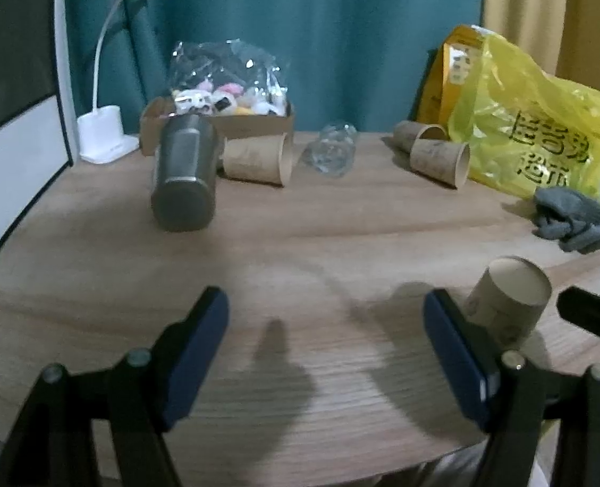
Operator: Does the camera see the spot at <383, 124> from a shorter distance than the spot at <220, 18>?
Robot: No
Operator: Of the two, the spot at <295, 428> and the spot at <292, 361>, which is closest to the camera?
Robot: spot at <295, 428>
Operator: How far into the scene is the spot at <491, 339>, counting from the camera, in centimetres? Just the number.
Robot: 8.1
